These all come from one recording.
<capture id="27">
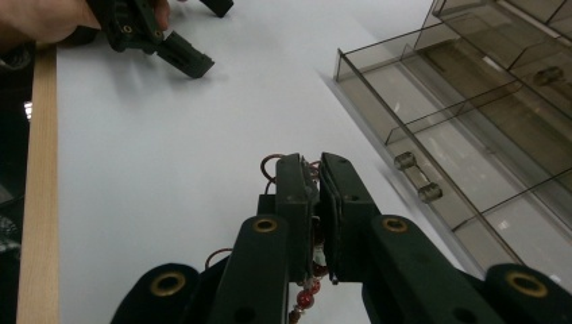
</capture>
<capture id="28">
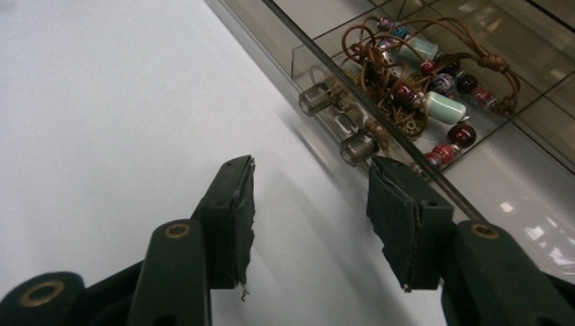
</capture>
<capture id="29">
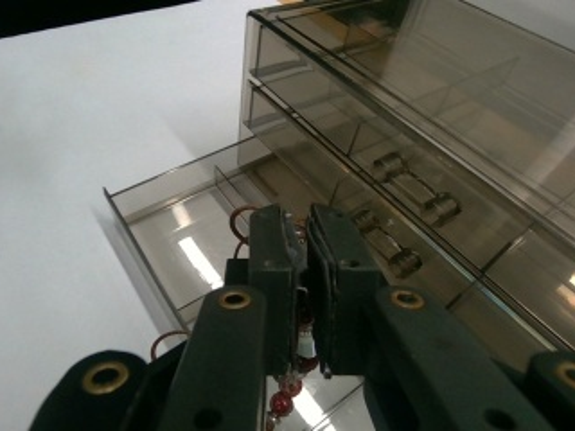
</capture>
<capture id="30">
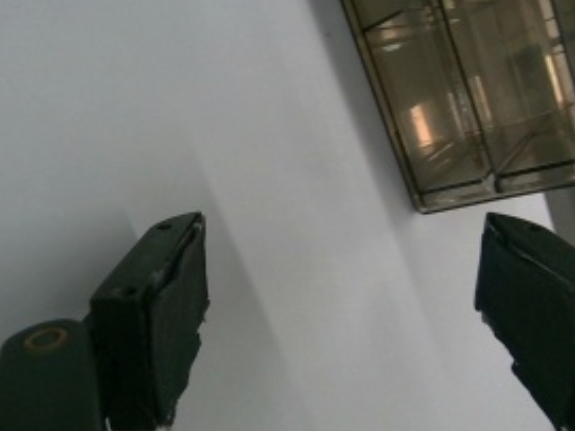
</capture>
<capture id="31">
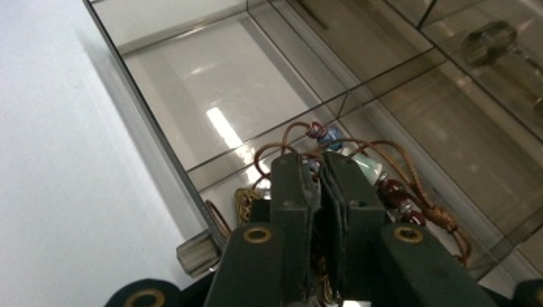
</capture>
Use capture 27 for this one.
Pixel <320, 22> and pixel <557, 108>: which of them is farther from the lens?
pixel <320, 22>
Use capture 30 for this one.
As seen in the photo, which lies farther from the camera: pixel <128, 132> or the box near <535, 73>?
box near <535, 73>
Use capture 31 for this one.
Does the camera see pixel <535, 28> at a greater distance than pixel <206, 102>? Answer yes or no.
No.
